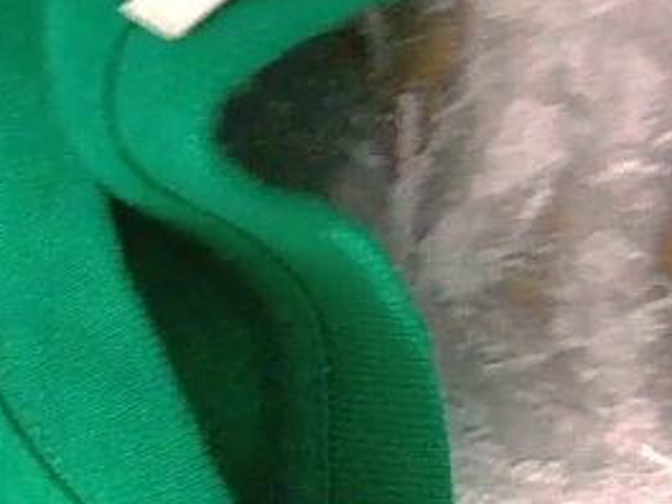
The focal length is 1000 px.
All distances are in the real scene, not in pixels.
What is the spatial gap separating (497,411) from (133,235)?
0.158 ft

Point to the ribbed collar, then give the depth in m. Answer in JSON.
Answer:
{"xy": [352, 403], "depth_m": 0.111}

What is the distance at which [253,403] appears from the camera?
11.8 cm

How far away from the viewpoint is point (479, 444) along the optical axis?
12.2cm

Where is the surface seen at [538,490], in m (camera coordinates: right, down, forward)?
(0.024, 0.028, 0.120)

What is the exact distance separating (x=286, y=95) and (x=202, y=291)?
26mm

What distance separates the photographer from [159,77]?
110 mm

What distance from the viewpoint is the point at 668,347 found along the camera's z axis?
110 millimetres

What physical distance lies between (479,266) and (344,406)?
2.2 centimetres

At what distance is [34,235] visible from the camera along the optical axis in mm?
116

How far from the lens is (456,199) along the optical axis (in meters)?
0.115

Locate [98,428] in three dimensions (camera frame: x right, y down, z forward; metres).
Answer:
(-0.028, 0.021, 0.116)

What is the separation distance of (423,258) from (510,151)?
17 mm

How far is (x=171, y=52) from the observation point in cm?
10.9

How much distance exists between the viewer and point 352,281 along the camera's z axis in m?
0.109
